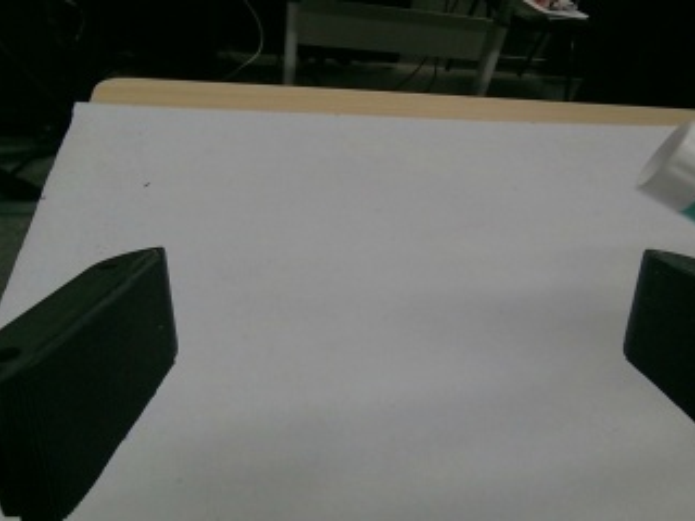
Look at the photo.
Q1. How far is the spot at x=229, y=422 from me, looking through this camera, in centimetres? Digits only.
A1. 19.8

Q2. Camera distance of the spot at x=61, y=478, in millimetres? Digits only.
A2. 65

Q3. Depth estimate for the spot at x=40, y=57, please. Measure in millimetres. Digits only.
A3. 1267

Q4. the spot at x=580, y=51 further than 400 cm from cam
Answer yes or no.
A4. No

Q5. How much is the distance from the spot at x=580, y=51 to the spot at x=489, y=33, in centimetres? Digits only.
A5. 63.9

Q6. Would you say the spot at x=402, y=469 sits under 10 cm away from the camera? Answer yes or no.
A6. No

